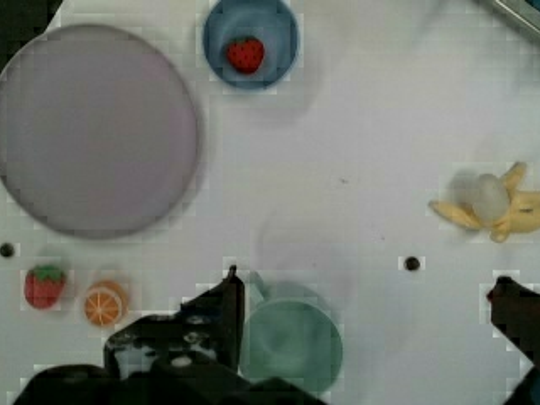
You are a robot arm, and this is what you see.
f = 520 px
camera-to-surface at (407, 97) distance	636 mm
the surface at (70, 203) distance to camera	578 mm
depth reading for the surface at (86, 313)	590 mm
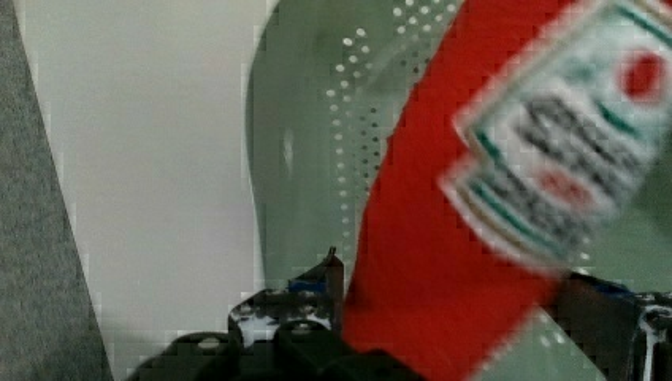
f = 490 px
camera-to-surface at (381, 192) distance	149 mm
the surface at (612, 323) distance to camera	125 mm
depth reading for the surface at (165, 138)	268 mm
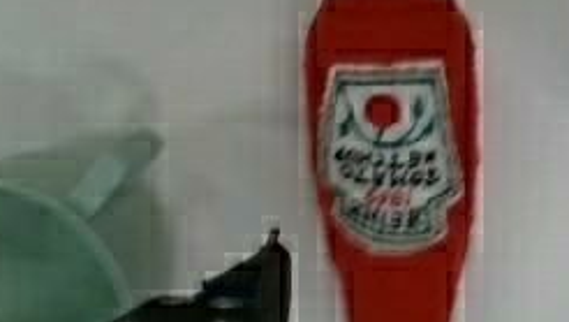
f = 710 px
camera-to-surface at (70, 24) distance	331 mm
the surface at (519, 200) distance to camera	316 mm
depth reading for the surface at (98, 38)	330 mm
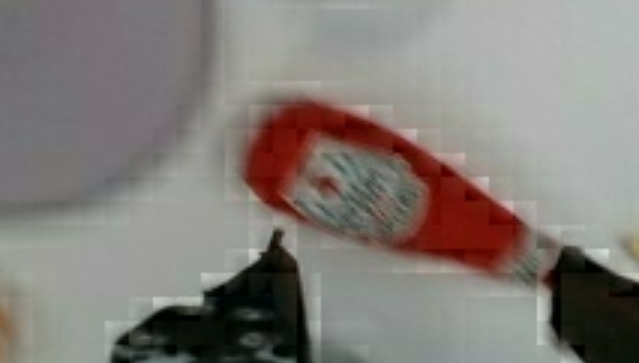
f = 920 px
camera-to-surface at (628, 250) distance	601 mm
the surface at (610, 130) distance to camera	594 mm
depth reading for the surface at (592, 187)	594 mm
